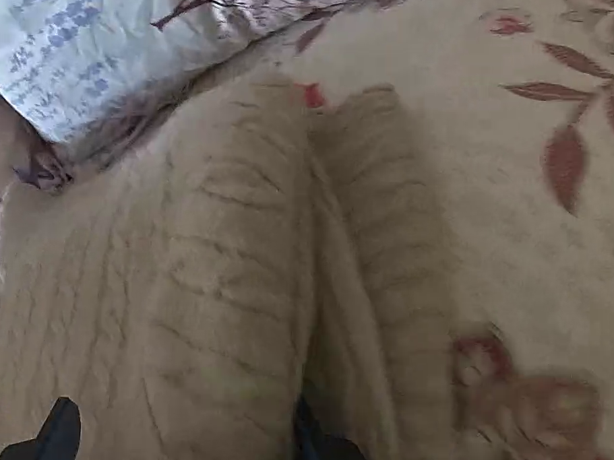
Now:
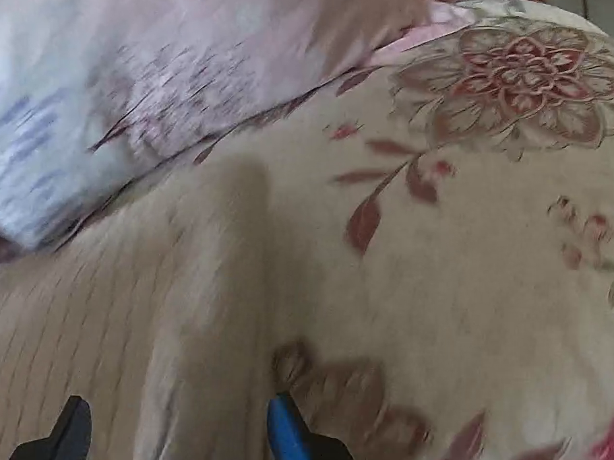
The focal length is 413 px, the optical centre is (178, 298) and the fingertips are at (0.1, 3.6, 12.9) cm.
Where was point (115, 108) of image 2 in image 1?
out of view
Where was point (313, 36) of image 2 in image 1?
out of view
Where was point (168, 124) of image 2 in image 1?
out of view
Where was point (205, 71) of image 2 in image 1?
out of view
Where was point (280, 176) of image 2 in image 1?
[429, 74]
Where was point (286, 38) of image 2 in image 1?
out of view
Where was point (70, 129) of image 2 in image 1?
out of view
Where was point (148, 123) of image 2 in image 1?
out of view
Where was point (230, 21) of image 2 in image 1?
out of view
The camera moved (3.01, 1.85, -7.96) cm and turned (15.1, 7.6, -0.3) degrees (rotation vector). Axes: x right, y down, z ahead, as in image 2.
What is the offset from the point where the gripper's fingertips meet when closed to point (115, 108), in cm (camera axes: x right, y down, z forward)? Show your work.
Same point in image 1: out of view, so can't triangulate
Depth by eye ≈ 28.4 cm
Right of the camera ≈ -4.7 cm
Down from the camera ≈ -14.2 cm
From the fingertips = (right, down, depth) − fingertips = (-4.7, -14.2, 28.4) − (0.1, 3.6, 12.9) = (-4.8, -17.8, 15.5) cm
Would closing now pinch that exact spot? no
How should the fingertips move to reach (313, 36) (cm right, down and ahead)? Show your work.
Same point in image 1: out of view, so can't triangulate
Depth by eye ≈ 23.5 cm
Right of the camera ≈ 9.4 cm
Down from the camera ≈ -18.4 cm
From the fingertips = (right, down, depth) − fingertips = (9.4, -18.4, 23.5) − (0.1, 3.6, 12.9) = (9.3, -22.0, 10.6) cm
Would closing now pinch that exact spot? no
